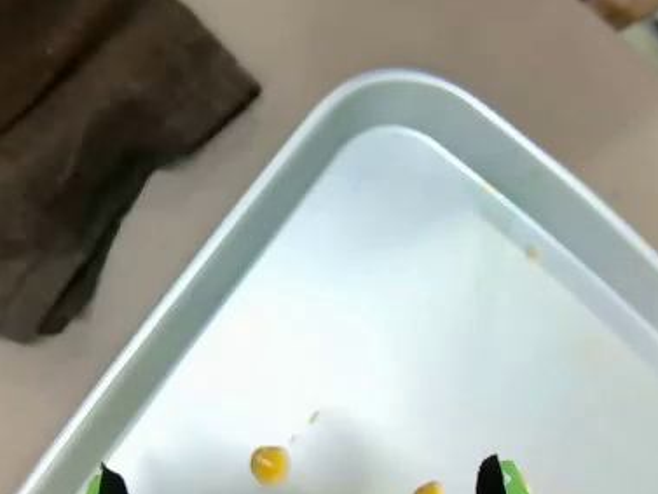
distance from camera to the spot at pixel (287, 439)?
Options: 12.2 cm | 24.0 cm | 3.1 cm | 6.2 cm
24.0 cm
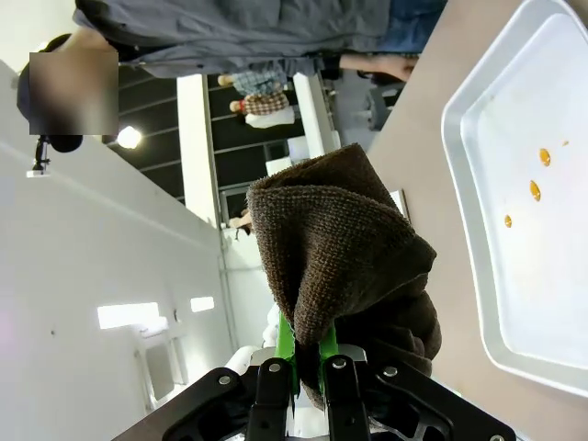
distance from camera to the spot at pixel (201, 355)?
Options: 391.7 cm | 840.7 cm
391.7 cm
